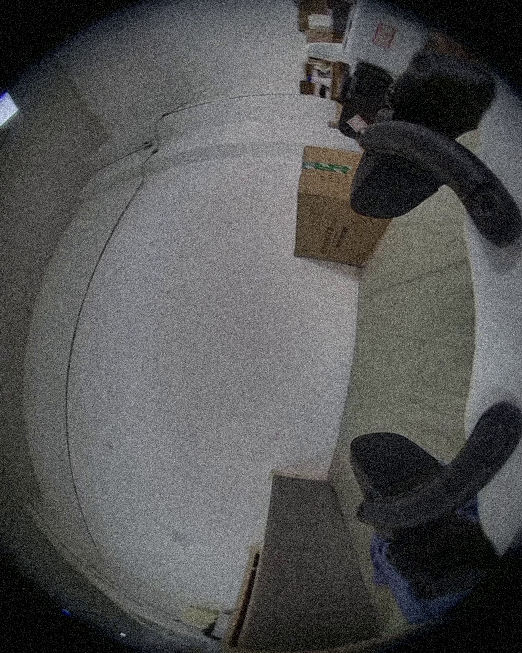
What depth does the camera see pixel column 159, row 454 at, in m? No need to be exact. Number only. 1.16
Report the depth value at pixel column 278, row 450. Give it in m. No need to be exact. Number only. 1.09
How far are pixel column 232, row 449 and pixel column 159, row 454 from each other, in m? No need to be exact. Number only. 0.63
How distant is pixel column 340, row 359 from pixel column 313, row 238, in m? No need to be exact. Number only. 0.80
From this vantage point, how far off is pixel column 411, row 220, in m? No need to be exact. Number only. 0.55
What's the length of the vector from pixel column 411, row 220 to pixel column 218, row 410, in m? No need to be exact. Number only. 1.48
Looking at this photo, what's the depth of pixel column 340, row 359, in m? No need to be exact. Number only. 1.17
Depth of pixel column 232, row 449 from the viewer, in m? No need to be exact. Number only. 1.13
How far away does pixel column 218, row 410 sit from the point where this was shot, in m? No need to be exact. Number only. 1.19
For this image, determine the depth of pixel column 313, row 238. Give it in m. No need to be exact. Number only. 1.11
